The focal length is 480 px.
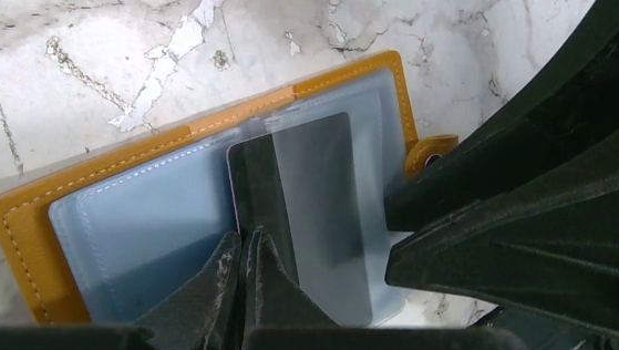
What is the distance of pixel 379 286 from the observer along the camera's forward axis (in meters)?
0.196

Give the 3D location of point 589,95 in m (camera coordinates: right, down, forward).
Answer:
(0.088, -0.025, 0.158)

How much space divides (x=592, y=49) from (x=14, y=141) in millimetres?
167

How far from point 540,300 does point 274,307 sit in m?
0.110

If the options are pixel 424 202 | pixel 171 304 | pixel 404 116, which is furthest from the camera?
pixel 404 116

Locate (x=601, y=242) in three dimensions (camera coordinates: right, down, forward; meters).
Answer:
(0.086, 0.020, 0.148)

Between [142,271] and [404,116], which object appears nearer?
[142,271]

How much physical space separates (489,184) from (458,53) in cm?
8.6

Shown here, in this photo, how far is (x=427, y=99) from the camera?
0.222 m

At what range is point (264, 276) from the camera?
0.103m

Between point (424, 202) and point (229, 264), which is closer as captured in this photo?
point (229, 264)

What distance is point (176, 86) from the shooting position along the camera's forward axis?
0.140 m

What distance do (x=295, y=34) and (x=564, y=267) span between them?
11.6 cm

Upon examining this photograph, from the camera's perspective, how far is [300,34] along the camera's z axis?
0.559ft

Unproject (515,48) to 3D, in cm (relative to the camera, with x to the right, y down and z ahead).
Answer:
(11.1, -6.9, 27.0)

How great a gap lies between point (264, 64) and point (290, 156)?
0.032 metres

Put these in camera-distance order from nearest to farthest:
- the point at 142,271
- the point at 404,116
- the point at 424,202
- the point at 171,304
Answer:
the point at 171,304, the point at 142,271, the point at 424,202, the point at 404,116

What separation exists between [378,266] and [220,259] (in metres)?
0.094

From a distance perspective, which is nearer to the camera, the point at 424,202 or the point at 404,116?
the point at 424,202

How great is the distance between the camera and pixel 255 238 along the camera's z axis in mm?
134

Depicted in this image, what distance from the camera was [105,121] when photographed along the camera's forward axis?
127 mm

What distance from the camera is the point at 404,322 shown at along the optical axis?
22.4 centimetres

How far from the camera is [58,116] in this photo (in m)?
0.119
